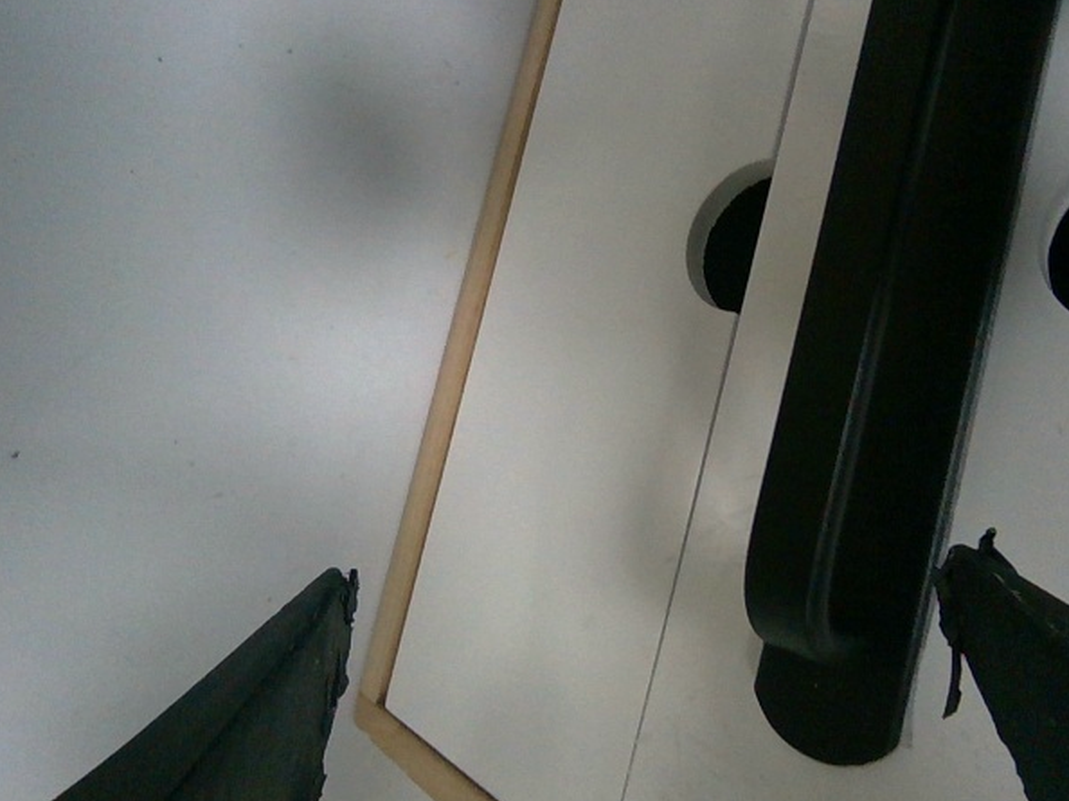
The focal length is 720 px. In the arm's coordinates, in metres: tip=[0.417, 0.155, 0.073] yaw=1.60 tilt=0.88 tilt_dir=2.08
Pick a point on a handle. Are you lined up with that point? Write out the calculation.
Handle: pixel (852, 519)
Going straight down, the gripper lands at: (185, 422)
Error right in the image ≈ 0.041 m
Error up in the image ≈ 0.002 m
Image right, in the arm's axes = (cos(yaw), sin(yaw)) = (cos(1.60), sin(1.60)) = (-0.029, 1.000)
Image up, in the arm's axes = (-sin(yaw), cos(yaw)) = (-1.000, -0.029)
Move = error right * image right + error up * image up = 0.041 * (-0.029, 1.000) + 0.002 * (-1.000, -0.029) = (-0.003, 0.041) m
New position = tip + move = (0.417, 0.155) + (-0.003, 0.041) = (0.414, 0.196) m
Distance to move = sqrt((-0.003)^2 + 0.041^2) = 0.041 m
Lined up (within 0.02 m)? 0.041 >= 0.02, so no
